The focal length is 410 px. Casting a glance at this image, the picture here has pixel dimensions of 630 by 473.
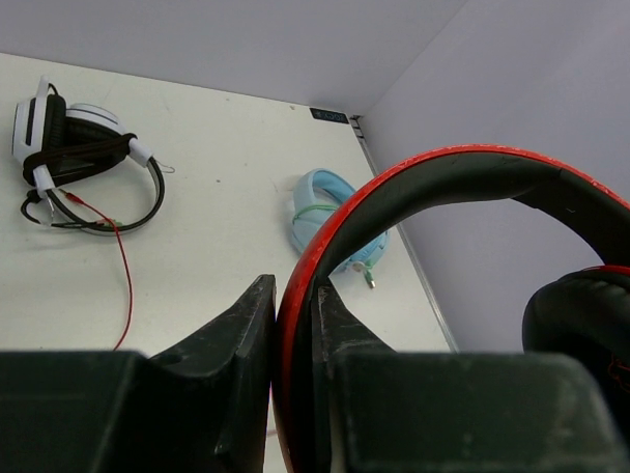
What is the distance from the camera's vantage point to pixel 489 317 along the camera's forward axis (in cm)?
80.0

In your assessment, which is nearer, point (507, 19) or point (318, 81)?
point (507, 19)

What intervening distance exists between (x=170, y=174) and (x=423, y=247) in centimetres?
55.7

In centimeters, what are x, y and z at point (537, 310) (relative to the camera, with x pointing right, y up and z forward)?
(9.9, -3.3, 18.1)

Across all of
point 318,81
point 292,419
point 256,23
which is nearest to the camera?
point 292,419

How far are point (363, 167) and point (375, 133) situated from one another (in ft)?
0.47

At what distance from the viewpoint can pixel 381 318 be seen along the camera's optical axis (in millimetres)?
740

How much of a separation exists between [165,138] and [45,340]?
363 millimetres

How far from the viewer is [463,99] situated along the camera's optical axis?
2.706 feet

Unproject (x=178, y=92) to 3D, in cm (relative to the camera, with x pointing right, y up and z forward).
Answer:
(-25.0, 26.3, 74.1)

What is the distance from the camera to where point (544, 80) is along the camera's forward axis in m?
0.70

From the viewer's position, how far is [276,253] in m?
0.69

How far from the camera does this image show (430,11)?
799 millimetres

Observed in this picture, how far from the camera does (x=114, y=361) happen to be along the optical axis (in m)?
0.03

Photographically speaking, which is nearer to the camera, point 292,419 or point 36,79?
point 292,419

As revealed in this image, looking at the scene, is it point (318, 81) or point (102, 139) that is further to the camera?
point (318, 81)

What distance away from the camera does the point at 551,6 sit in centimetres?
68.6

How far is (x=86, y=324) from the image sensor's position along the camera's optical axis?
485 millimetres

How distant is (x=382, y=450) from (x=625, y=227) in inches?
7.00

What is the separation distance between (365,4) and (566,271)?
0.59 metres

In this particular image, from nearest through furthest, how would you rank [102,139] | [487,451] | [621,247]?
[487,451]
[621,247]
[102,139]

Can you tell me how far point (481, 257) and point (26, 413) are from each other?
0.85 m

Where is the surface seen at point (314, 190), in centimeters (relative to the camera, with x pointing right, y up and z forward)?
(-0.1, 8.9, 78.5)
